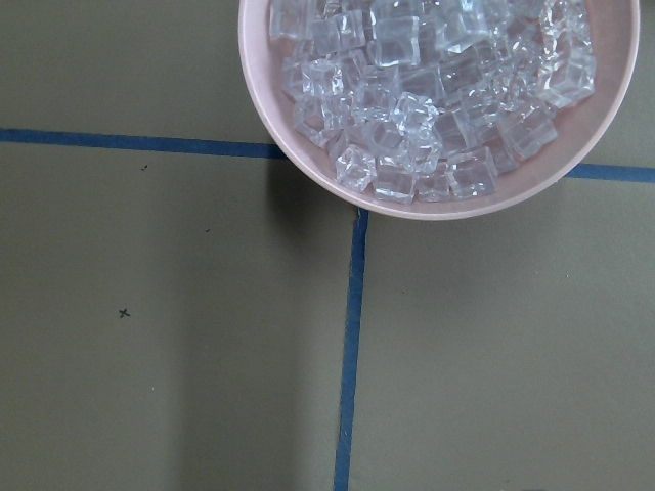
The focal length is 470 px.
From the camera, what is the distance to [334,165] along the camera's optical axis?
0.283 meters

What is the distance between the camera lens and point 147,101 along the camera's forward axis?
35.0 cm

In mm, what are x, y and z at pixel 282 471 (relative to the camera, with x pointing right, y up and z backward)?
(-33, -164, -341)

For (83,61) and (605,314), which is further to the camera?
(83,61)

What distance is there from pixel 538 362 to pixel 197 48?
33.5 cm

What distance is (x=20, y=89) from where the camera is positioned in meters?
0.356

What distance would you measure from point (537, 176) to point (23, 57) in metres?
0.373

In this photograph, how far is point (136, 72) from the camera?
0.351 metres

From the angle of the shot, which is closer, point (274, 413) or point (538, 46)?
point (538, 46)

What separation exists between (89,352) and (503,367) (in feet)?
0.987

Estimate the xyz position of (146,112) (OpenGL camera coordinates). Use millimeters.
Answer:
(-135, 98, -350)

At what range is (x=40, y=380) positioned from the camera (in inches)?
13.88

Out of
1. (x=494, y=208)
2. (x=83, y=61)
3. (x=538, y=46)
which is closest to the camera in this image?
(x=494, y=208)

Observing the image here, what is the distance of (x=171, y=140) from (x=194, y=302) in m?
0.120

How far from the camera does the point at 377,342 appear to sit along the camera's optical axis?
1.112 feet

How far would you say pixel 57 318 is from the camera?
1.156 feet

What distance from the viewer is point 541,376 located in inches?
13.09

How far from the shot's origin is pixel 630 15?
0.812 ft

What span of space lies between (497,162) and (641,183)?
0.129 metres

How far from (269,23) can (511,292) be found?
0.237 m

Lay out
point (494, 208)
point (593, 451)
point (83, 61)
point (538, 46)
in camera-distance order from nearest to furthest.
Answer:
point (494, 208), point (538, 46), point (593, 451), point (83, 61)

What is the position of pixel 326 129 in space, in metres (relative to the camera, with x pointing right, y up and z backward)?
(-0.001, 0.069, -0.285)

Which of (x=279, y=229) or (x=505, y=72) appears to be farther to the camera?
(x=279, y=229)
